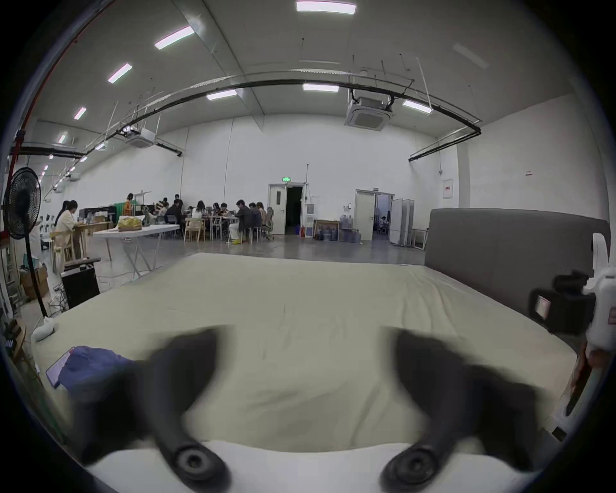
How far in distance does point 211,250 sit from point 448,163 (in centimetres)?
970.6

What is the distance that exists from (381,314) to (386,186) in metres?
7.72

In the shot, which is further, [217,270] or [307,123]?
[307,123]

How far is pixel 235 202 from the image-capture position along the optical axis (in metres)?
7.11

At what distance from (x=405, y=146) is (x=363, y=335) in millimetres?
8985

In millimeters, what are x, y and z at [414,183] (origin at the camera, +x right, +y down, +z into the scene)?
(4818, -2877, 7018)

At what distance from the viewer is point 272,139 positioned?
6.71 metres

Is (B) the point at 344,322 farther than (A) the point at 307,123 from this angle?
No

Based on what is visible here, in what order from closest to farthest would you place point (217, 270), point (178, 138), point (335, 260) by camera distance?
1. point (217, 270)
2. point (335, 260)
3. point (178, 138)

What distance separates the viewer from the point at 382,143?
6744mm

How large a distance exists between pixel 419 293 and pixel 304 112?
8227 mm

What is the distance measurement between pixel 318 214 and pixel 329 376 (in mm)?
7141

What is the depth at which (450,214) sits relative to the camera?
3.501 ft

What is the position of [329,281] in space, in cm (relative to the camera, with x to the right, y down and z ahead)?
(11.2, 18.2, 96.3)

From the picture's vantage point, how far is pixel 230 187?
6996 millimetres

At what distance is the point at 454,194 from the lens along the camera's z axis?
19.660 feet

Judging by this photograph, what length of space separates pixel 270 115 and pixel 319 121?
214.1 cm

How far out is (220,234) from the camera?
200.15 inches

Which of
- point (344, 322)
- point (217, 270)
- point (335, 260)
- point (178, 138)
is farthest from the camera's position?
point (178, 138)

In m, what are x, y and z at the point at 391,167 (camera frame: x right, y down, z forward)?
(3.630, -3.476, 6.940)

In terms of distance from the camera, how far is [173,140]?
21.053ft

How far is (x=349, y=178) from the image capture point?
705.3cm
